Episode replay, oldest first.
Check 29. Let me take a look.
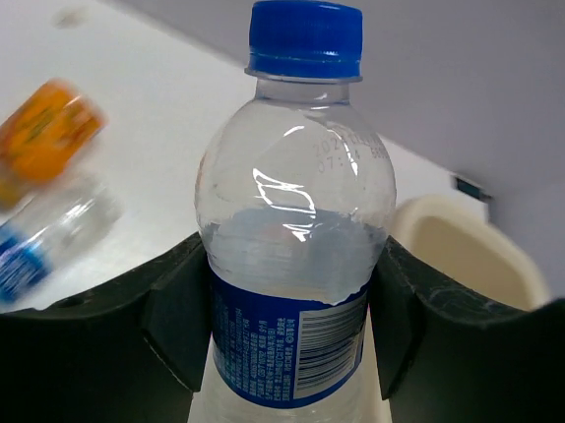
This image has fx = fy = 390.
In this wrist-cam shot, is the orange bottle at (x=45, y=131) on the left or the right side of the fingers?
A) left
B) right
A
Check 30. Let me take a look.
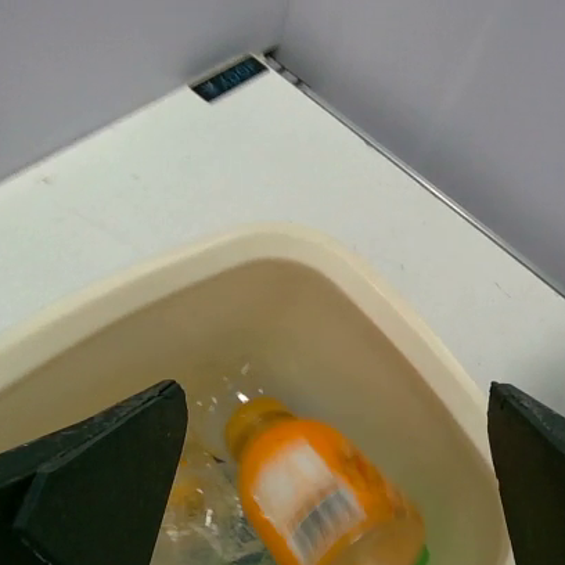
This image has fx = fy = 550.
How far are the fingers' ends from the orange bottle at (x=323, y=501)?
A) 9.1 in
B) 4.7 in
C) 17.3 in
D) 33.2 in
B
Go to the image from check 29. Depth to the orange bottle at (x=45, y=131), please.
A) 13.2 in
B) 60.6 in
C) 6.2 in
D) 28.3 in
A
